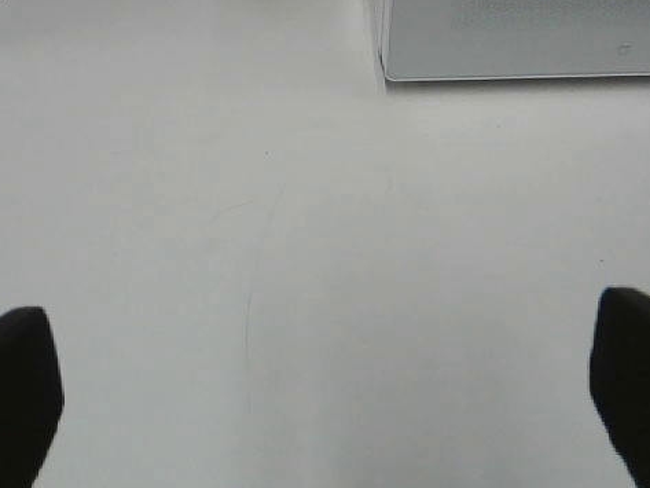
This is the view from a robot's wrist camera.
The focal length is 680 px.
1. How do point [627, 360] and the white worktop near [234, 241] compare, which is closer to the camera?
point [627, 360]
